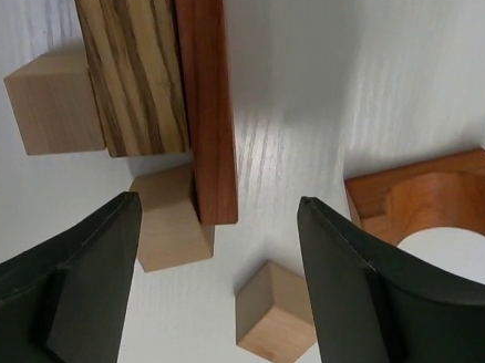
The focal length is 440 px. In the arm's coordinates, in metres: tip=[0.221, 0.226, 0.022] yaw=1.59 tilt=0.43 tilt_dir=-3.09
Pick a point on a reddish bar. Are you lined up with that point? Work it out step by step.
Reddish bar: at (204, 99)
Where the gripper would land: (215, 193)
Gap right in the image ≈ -0.003 m
Gap up in the image ≈ 0.036 m
Image right, in the arm's axes = (cos(yaw), sin(yaw)) = (cos(1.59), sin(1.59)) = (-0.019, 1.000)
Image up, in the arm's axes = (-sin(yaw), cos(yaw)) = (-1.000, -0.019)
Move = gap right * image right + gap up * image up = -0.003 * (-0.019, 1.000) + 0.036 * (-1.000, -0.019) = (-0.036, -0.004) m
New position = tip + move = (0.221, 0.226) + (-0.036, -0.004) = (0.185, 0.222) m
Distance to move = sqrt((-0.036)^2 + (-0.004)^2) = 0.036 m
Lined up (within 0.02 m)? 0.036 >= 0.02, so no
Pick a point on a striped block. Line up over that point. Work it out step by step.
Striped block: at (132, 65)
Where the gripper would land: (215, 193)
Gap right in the image ≈ -0.026 m
Gap up in the image ≈ 0.048 m
Image right, in the arm's axes = (cos(yaw), sin(yaw)) = (cos(1.59), sin(1.59)) = (-0.019, 1.000)
Image up, in the arm's axes = (-sin(yaw), cos(yaw)) = (-1.000, -0.019)
Move = gap right * image right + gap up * image up = -0.026 * (-0.019, 1.000) + 0.048 * (-1.000, -0.019) = (-0.048, -0.027) m
New position = tip + move = (0.221, 0.226) + (-0.048, -0.027) = (0.173, 0.199) m
Distance to move = sqrt((-0.048)^2 + (-0.027)^2) = 0.055 m
Lined up to begin with (within 0.02 m)? 0.055 >= 0.02, so no
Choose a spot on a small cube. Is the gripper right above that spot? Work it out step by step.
Small cube: at (272, 314)
Where the gripper would land: (215, 193)
Gap right in the image ≈ 0.024 m
Gap up in the image ≈ -0.062 m
Image right, in the arm's axes = (cos(yaw), sin(yaw)) = (cos(1.59), sin(1.59)) = (-0.019, 1.000)
Image up, in the arm's axes = (-sin(yaw), cos(yaw)) = (-1.000, -0.019)
Move = gap right * image right + gap up * image up = 0.024 * (-0.019, 1.000) + (-0.062) * (-1.000, -0.019) = (0.062, 0.025) m
New position = tip + move = (0.221, 0.226) + (0.062, 0.025) = (0.283, 0.251) m
Distance to move = sqrt(0.062^2 + 0.025^2) = 0.067 m
Lined up (within 0.02 m)? 0.067 >= 0.02, so no
